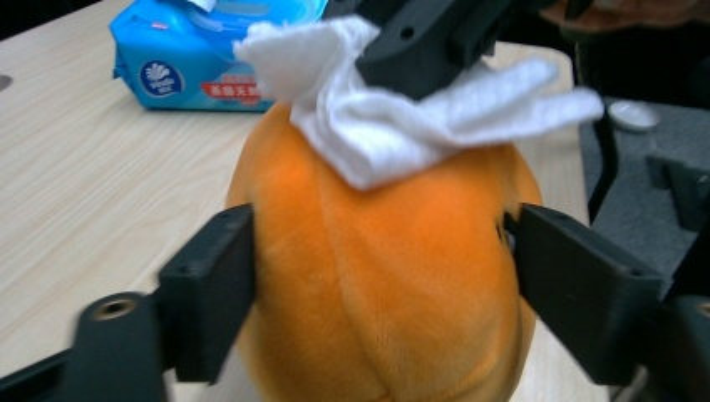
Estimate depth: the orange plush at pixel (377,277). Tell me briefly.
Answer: Its depth is about 7.0 cm.
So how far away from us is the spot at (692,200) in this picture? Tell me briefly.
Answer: Its depth is about 108.6 cm.
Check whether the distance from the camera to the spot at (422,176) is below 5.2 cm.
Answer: Nope
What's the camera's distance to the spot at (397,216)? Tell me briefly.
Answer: Roughly 7.3 cm.
